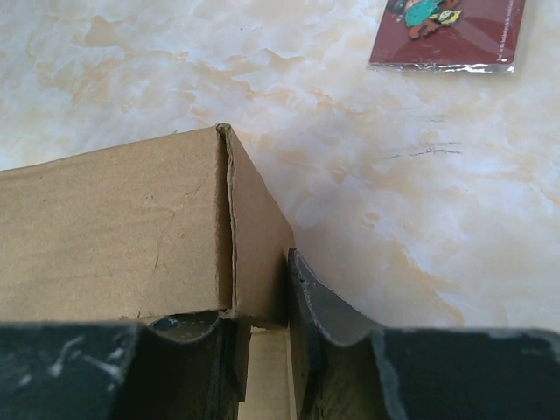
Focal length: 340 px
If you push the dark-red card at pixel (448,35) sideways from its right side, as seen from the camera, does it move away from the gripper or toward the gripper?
Toward the gripper.
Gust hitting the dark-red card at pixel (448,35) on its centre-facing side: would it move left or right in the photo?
Right.
